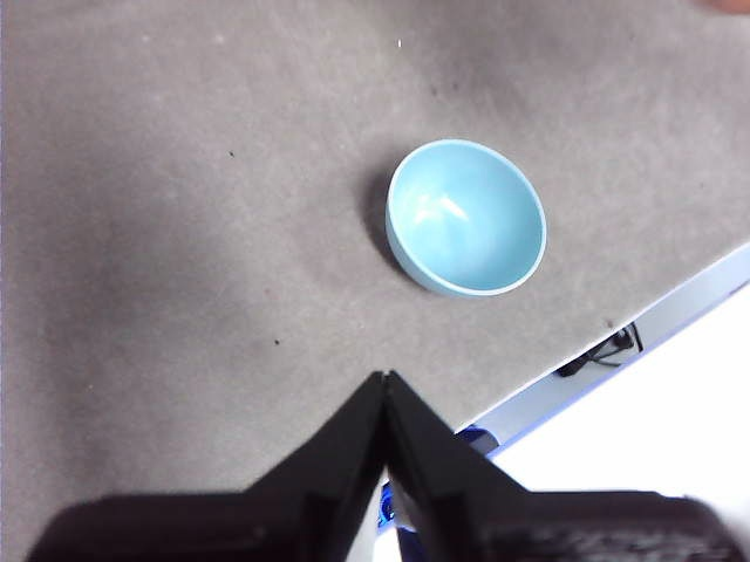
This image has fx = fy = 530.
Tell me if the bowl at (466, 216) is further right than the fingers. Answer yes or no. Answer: Yes.
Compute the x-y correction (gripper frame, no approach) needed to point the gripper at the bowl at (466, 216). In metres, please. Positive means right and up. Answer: [0.066, -0.029]
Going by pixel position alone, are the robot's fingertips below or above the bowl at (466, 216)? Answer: Below.
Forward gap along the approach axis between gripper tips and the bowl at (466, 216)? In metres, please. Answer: 0.313
